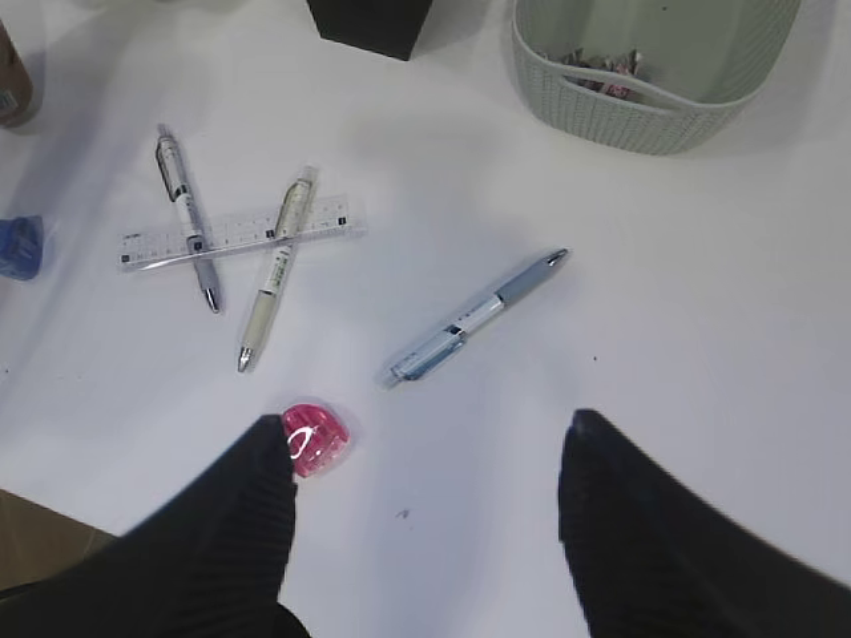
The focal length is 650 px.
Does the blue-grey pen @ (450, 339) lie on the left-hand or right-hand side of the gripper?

Right.

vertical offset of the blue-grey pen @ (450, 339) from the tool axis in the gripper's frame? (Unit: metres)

0.125 metres down.

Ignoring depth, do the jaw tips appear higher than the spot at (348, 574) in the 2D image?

Yes.

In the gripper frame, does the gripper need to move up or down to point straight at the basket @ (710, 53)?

Up.

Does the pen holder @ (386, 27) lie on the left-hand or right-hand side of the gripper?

Left.

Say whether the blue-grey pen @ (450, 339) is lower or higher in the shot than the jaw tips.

Higher.

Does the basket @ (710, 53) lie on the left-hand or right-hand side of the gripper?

Right.

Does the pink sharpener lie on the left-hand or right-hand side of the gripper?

Left.

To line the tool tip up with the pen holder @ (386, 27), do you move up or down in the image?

Up.

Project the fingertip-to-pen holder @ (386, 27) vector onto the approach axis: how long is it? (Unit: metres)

0.389 metres.

